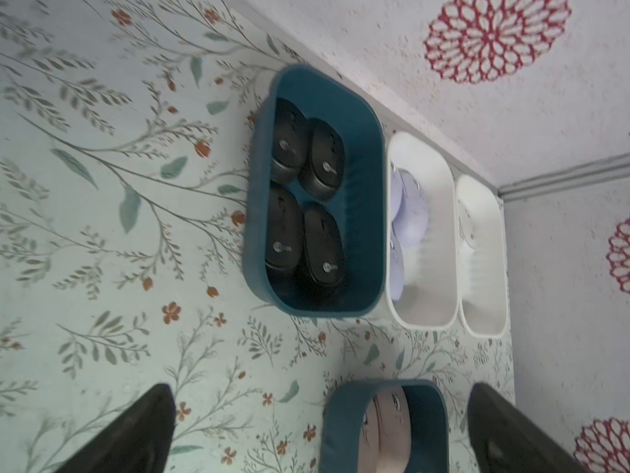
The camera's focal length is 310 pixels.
(1) How far off are the gripper fingertips from the black mouse located at column 320, row 176? In centimetres, please.
Solution: 29.5 centimeters
(2) Tool frame: the small teal bin located at column 324, row 99's up/down offset from the tool axis? In centimetres, please.
Solution: Up 4.4 centimeters
(3) How far to the left or right of where the gripper is pointing is the small teal bin located at column 324, row 99? In centimetres, please.
Solution: Left 0.2 centimeters
(4) Looking down the gripper's axis, how far ahead of the tips is the small teal bin located at column 324, row 99? In centimetres, please.
Solution: 33.6 centimeters
